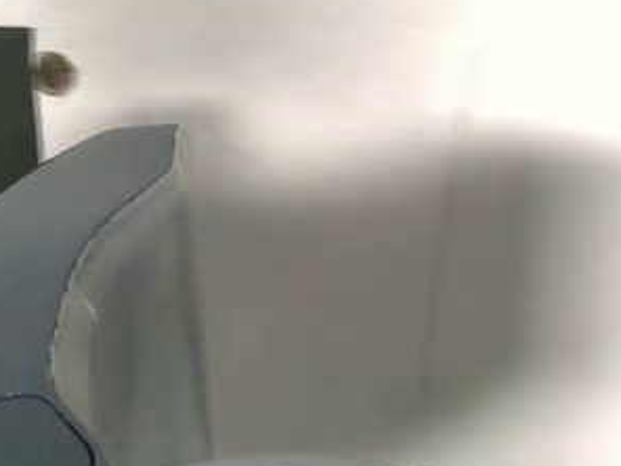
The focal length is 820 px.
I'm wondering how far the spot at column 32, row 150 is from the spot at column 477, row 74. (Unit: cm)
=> I get 9.6 centimetres.
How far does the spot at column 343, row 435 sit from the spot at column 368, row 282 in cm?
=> Around 4.6 centimetres.
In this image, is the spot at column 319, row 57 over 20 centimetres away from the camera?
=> no
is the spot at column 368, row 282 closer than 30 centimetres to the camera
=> yes
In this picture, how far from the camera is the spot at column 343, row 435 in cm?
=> Around 22.0 centimetres.
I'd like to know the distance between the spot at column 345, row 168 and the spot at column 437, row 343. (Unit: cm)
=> Around 5.5 centimetres, point to point.
